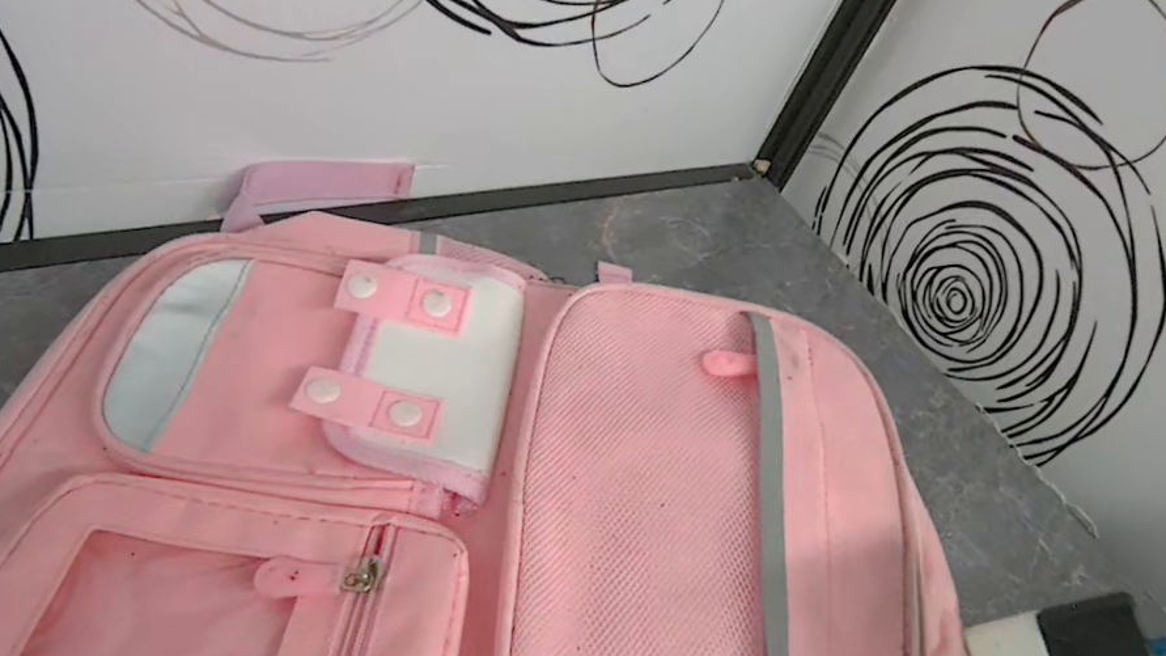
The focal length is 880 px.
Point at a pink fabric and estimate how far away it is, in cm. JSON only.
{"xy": [280, 185], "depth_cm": 55.3}
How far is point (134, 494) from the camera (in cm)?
31.1
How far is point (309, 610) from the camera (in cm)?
29.3
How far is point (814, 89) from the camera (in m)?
0.798
